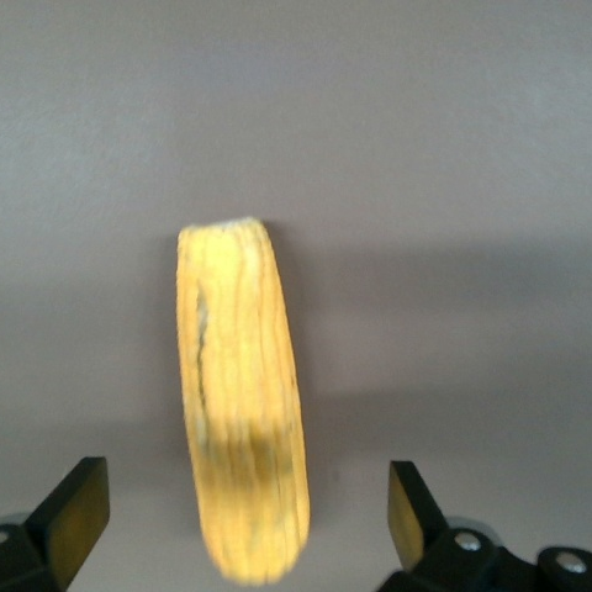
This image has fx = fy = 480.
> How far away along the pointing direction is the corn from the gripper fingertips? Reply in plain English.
Around 24 millimeters to go.
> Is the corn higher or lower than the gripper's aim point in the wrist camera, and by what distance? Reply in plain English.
Jog 17 millimeters up.
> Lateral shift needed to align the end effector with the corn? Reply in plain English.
From here, 6 millimeters to the left.
